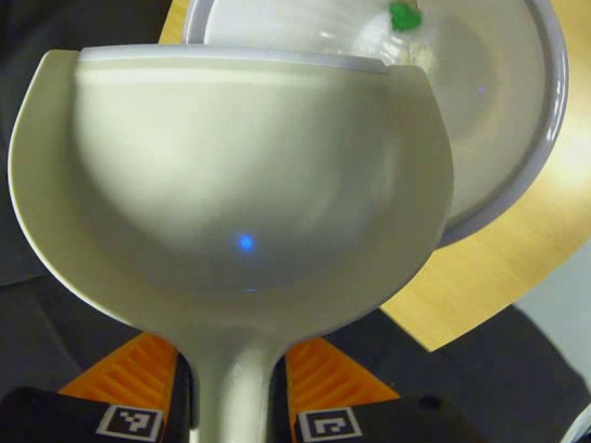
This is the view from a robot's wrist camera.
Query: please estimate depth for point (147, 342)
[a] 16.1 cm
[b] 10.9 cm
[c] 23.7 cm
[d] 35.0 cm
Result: b
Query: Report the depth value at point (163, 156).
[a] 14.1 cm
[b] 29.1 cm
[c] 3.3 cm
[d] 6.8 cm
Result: a
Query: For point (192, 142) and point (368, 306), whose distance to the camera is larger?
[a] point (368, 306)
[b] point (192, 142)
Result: b
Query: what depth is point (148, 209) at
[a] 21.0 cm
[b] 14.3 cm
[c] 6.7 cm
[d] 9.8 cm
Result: b
